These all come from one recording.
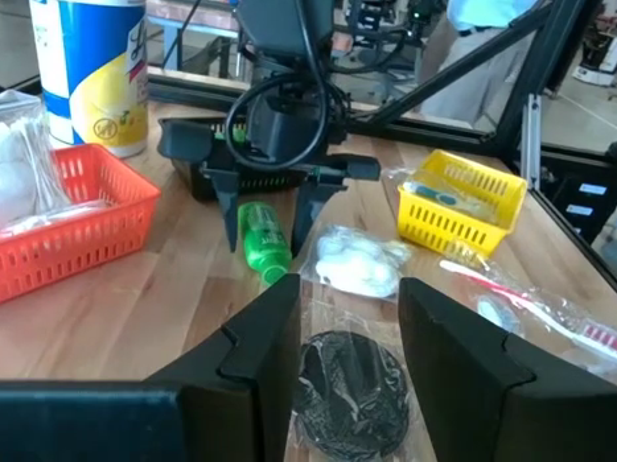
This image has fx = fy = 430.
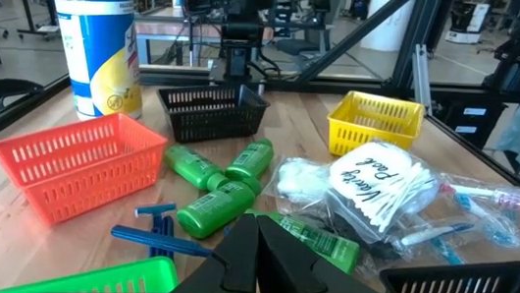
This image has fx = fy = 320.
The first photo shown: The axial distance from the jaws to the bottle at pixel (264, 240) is 24.1 centimeters.
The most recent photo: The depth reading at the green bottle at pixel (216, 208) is 31.2 centimeters.
